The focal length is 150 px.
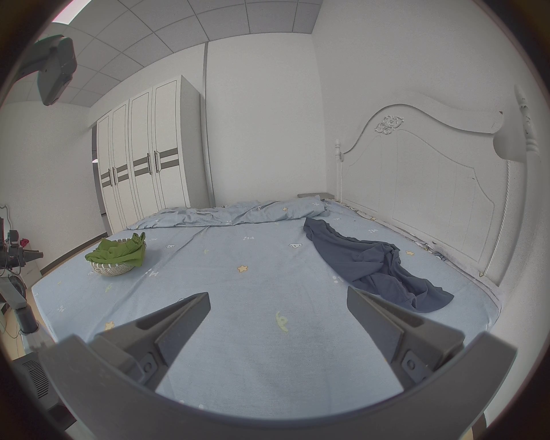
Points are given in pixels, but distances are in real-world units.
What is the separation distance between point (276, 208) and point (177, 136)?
4.245ft

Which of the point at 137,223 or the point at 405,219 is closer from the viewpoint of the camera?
the point at 405,219

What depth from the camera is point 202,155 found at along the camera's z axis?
171.0 cm

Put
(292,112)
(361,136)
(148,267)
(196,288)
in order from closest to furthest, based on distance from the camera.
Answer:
(196,288) < (148,267) < (361,136) < (292,112)

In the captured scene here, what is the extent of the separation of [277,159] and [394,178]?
1.443 meters

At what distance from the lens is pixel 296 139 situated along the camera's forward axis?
68.72 inches

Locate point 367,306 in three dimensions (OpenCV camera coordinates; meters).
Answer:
(0.051, 0.047, 0.066)

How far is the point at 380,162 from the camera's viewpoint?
0.722 metres

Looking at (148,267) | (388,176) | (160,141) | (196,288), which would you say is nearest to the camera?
(196,288)

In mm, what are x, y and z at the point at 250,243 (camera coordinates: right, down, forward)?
(-104, 101, 638)

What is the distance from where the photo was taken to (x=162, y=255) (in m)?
0.556

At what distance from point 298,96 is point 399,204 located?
1824 millimetres

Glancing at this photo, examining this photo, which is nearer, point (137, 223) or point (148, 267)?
point (148, 267)

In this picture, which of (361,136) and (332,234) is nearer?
(332,234)

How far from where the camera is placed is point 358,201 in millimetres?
1028

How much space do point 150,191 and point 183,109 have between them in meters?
0.979

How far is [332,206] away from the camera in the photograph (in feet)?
3.738

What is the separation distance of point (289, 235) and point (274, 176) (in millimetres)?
1331

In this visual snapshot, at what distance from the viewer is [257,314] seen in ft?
0.960

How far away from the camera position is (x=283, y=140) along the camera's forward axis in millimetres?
1746

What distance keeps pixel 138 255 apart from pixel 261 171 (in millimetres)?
1662

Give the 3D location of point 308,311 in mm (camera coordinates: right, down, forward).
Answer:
(74, 199, 291)

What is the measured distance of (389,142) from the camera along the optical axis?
0.614 m
